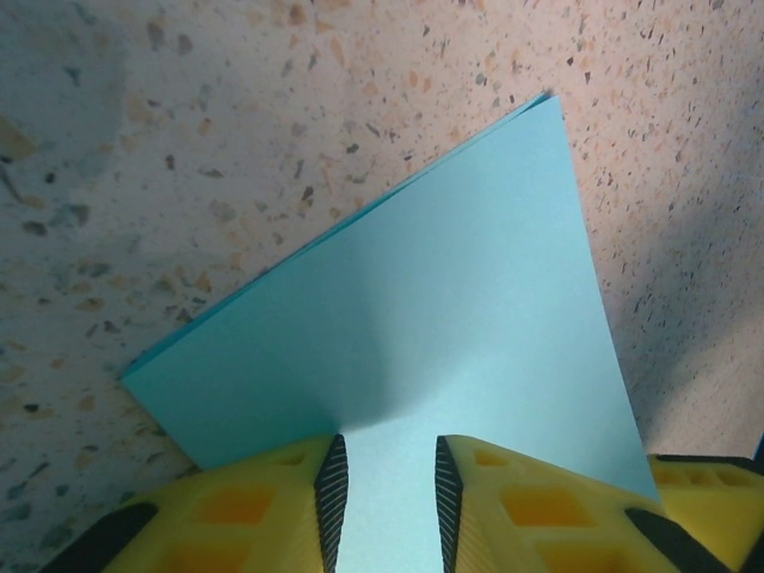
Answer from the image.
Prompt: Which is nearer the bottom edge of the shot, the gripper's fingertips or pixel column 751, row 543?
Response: pixel column 751, row 543

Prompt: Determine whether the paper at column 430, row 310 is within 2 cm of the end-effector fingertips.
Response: no

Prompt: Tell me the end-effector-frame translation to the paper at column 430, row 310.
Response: right: 0.9 cm, then up: 2.4 cm, then forward: 1.7 cm

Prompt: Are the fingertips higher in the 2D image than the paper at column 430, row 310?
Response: no

